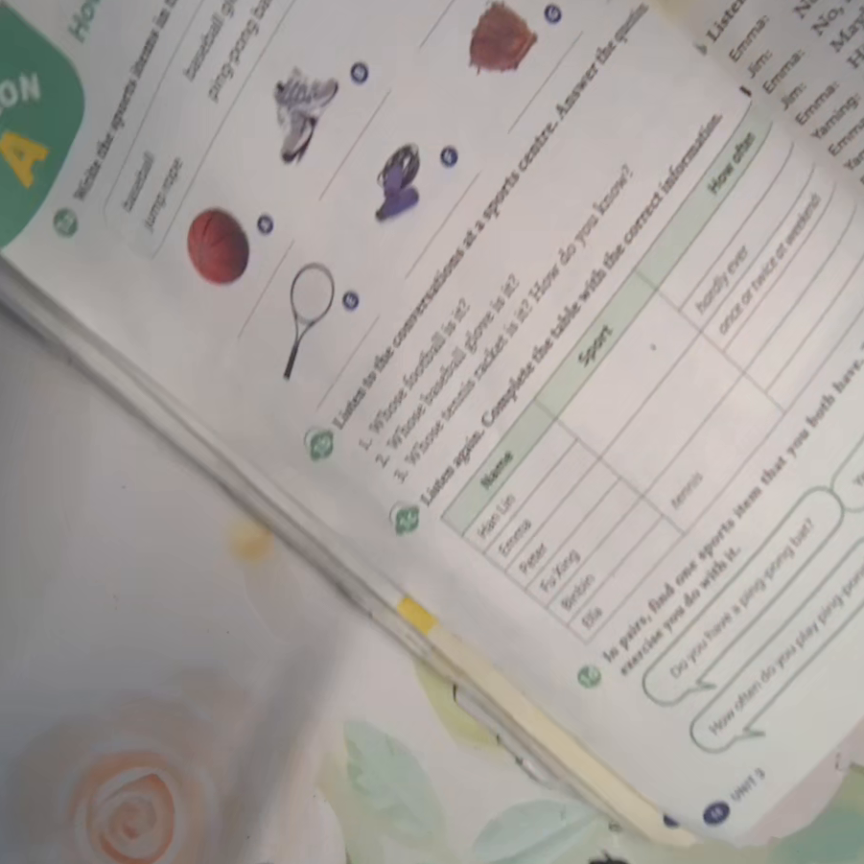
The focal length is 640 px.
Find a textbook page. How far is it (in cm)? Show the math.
Position in the image: (346, 146)
Opposite edges: (257, 470), (658, 12)
Span in the image = √((658 - 257)² + (470 - 12)²) = 609 px
Actual span ≈ 14.9 cm
Distance from the camera = focal length · actual span / span in the image = 640 · 14.9 / 609 = 15.7 cm
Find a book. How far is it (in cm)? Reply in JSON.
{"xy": [583, 234], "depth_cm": 16.0}
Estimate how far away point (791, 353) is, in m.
0.162
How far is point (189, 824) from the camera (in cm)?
18.2
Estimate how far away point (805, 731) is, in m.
0.184
